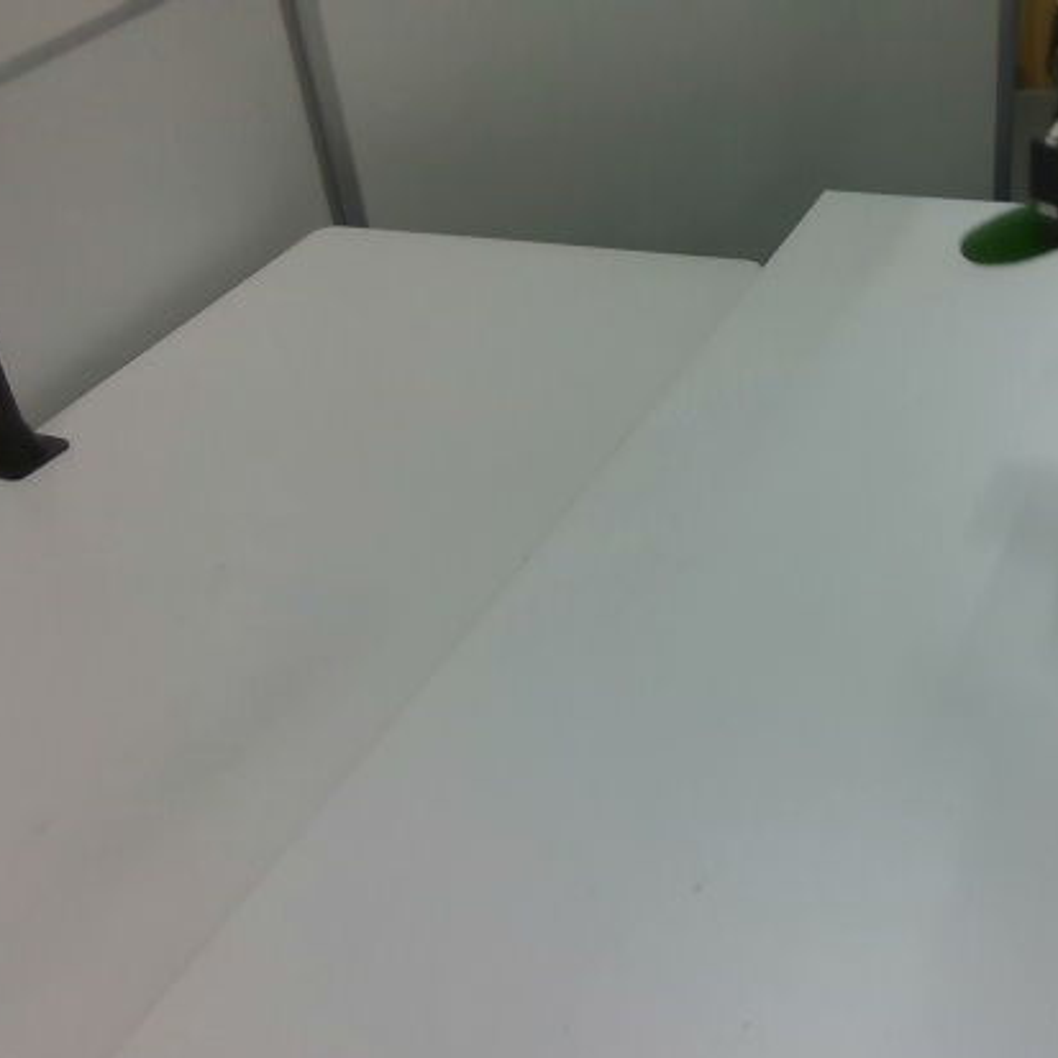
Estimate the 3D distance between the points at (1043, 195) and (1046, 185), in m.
0.008
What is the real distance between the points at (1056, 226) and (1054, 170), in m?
0.069
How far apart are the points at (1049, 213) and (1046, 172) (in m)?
0.054
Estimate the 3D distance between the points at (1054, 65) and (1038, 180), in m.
0.082
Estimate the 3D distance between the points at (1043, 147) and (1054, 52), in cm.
6.7
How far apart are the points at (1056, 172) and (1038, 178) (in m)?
0.018
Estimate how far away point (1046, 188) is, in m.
1.174
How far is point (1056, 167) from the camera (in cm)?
114.2
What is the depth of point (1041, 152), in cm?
113.8
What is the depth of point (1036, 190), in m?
1.174
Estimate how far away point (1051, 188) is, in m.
1.174
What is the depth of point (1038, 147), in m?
1.136
